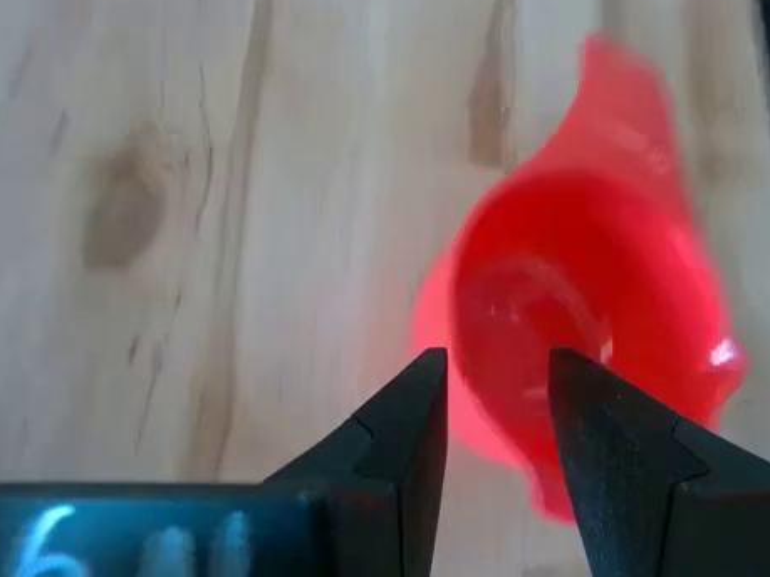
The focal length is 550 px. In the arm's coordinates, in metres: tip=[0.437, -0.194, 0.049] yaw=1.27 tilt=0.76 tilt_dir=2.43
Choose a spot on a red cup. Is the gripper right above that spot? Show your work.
Red cup: pixel (572, 269)
Going straight down, the gripper lands at: (424, 403)
Error right in the image ≈ 0.039 m
Error up in the image ≈ 0.039 m
Image right, in the arm's axes = (cos(yaw), sin(yaw)) = (cos(1.27), sin(1.27)) = (0.296, 0.955)
Image up, in the arm's axes = (-sin(yaw), cos(yaw)) = (-0.955, 0.296)
Move = error right × image right + error up × image up = 0.039 × (0.296, 0.955) + 0.039 × (-0.955, 0.296) = (-0.026, 0.049) m
Target = tip + move = (0.437, -0.194) + (-0.026, 0.049) = (0.411, -0.145) m
Distance to move = √((-0.026)² + 0.049²) = 0.055 m
Lined up (within 0.02 m)? 0.055 ≥ 0.02, so no
